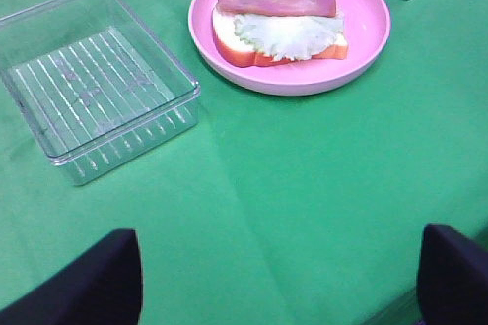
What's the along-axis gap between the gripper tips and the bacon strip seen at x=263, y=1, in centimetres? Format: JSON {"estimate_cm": 43.7}
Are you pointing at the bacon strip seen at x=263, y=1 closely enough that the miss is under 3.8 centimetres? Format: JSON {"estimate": true}
